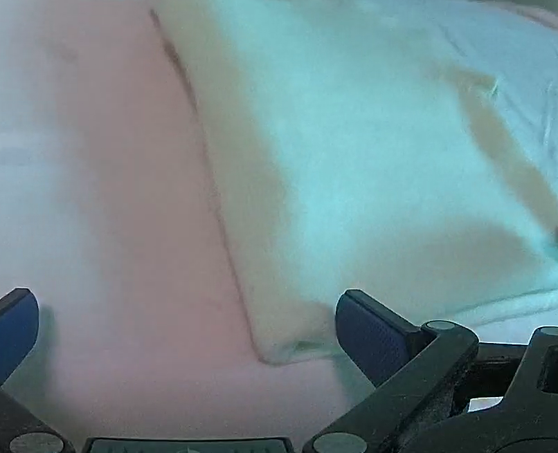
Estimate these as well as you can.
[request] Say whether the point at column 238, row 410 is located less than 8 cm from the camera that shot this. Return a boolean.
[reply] false
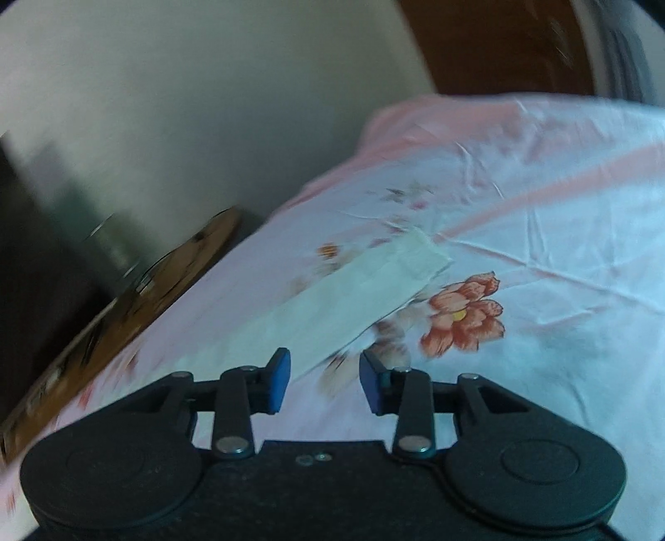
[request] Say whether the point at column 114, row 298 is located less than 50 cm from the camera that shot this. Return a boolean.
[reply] false
